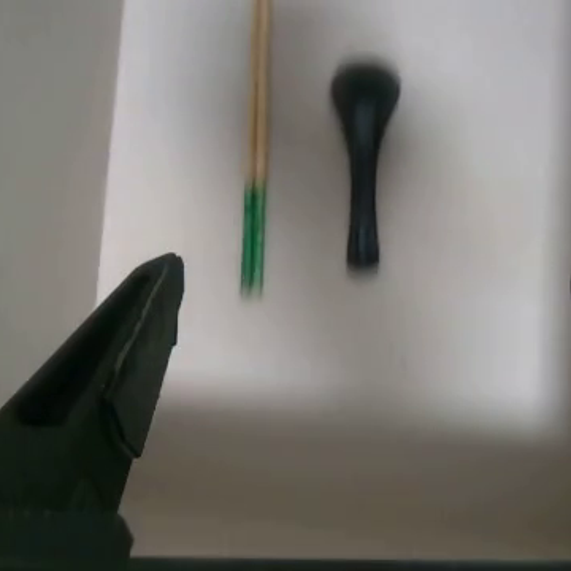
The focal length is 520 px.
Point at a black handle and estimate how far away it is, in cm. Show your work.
Location: (365, 84)
Opposite edges: (365, 64), (365, 268)
Span in pixels = 268 - 64 = 204 px
Real span ≈ 13.7 cm
Depth = focal length × real span / span in pixels = 520 × 13.7 / 204 = 34.9 cm
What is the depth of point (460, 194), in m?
0.35
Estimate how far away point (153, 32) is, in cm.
36.4
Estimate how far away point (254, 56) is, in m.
0.37
